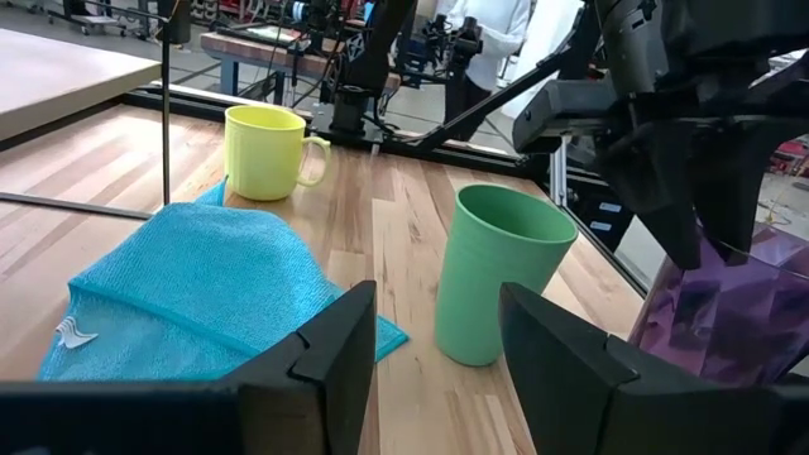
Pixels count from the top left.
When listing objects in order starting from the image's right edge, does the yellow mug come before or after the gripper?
After
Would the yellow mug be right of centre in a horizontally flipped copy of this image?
Yes
